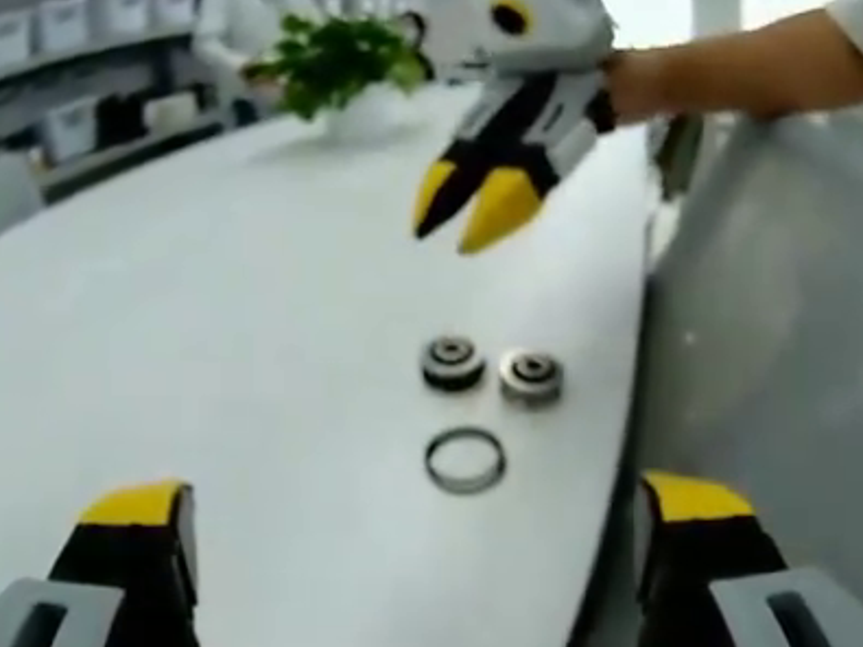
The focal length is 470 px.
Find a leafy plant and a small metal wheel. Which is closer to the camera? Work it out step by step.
Leafy plant: at (324, 62), depth ~ 85.5 cm
Small metal wheel: at (455, 368), depth ~ 29.1 cm
Comparison: 29.1 < 85.5
Closer to the camera: small metal wheel
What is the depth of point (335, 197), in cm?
66.8
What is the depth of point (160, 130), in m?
2.150
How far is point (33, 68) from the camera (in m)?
1.503
